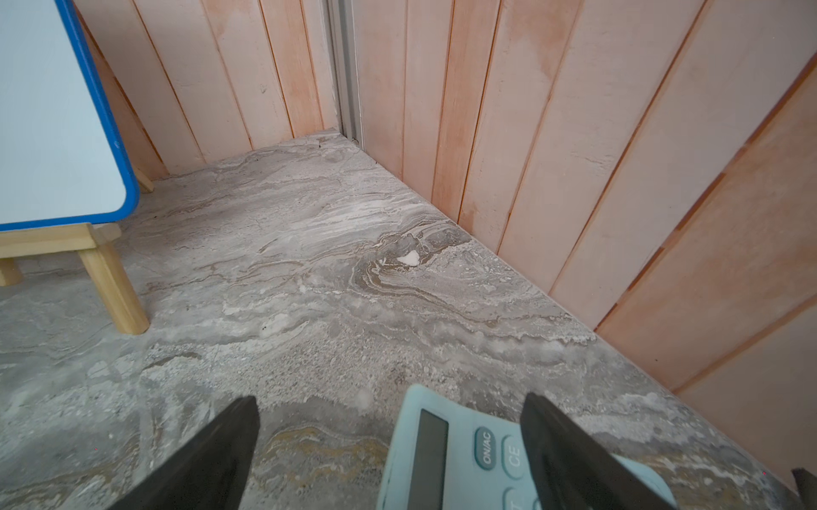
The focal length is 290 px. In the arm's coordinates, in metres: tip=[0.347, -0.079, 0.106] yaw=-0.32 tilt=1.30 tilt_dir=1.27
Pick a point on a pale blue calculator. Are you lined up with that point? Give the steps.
Pale blue calculator: pixel (442, 459)
Where the gripper would land if lowered vertically: (401, 463)
Gap right in the image ~ 0.019 m
Gap up in the image ~ 0.003 m
Image right, in the arm's axes = (cos(yaw), sin(yaw)) = (cos(-0.32), sin(-0.32)) = (0.949, -0.315)
Image up, in the arm's axes = (-sin(yaw), cos(yaw)) = (0.315, 0.949)
Move = gap right * image right + gap up * image up = 0.019 * (0.949, -0.315) + 0.003 * (0.315, 0.949) = (0.019, -0.003) m
New position = tip + move = (0.347, -0.079) + (0.019, -0.003) = (0.366, -0.082) m
Length of the move = sqrt(0.019**2 + (-0.003)**2) = 0.019 m
Lined up (within 0.02 m)? 0.019 < 0.02, so yes
